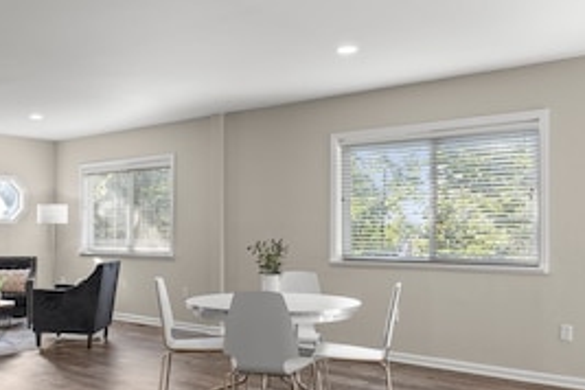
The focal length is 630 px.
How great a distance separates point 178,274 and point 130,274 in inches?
34.4

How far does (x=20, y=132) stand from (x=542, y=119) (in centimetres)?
624

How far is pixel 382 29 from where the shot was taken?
4.27 meters

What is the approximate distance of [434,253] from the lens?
562 cm

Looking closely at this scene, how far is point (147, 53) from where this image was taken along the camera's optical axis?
4.66 m

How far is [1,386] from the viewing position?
4.34 meters

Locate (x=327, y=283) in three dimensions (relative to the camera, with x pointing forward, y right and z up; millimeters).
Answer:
(6105, 302, -866)

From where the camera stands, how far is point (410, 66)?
17.1ft

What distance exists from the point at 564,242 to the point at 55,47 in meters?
4.03

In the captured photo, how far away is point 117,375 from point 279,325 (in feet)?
7.42

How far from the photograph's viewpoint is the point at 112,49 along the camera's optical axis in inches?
179

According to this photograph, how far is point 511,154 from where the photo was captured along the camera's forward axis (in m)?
5.33

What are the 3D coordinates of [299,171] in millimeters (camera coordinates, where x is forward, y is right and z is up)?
(6405, 27, 215)

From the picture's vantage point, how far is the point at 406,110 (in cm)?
581

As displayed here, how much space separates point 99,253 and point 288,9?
5505mm

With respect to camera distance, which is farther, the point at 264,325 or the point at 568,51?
the point at 568,51

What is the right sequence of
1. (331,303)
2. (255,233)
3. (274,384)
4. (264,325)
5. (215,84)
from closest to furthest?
(264,325) < (331,303) < (274,384) < (215,84) < (255,233)

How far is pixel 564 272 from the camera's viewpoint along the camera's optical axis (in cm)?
501

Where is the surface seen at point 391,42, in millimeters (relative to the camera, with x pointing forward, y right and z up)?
(4554, 645, 1037)

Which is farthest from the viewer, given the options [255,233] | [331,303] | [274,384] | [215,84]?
[255,233]

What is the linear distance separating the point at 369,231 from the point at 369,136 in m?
0.87
